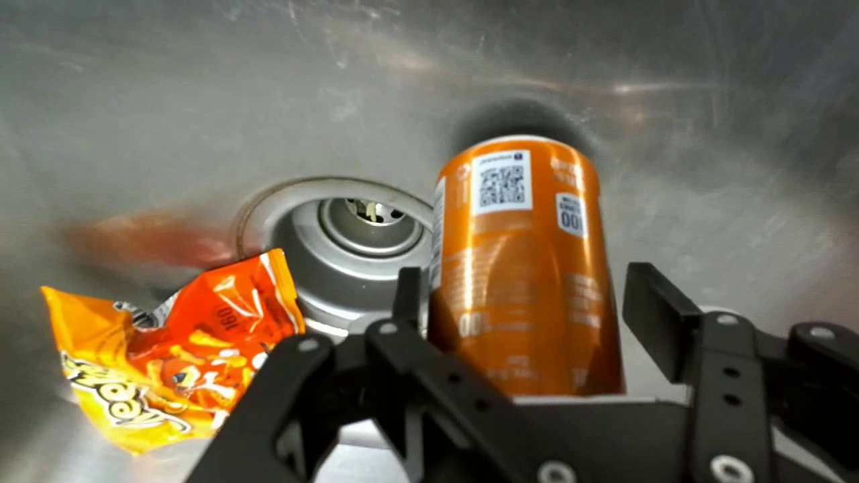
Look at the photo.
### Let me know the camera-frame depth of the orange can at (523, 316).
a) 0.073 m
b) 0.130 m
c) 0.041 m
b) 0.130 m

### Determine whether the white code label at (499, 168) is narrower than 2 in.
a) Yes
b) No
a) Yes

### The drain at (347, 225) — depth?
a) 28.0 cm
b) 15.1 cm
a) 28.0 cm

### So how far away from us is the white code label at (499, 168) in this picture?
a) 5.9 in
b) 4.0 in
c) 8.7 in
a) 5.9 in

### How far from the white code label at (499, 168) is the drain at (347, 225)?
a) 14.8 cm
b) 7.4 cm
a) 14.8 cm

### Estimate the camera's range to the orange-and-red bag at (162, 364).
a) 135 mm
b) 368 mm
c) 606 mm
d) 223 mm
d) 223 mm

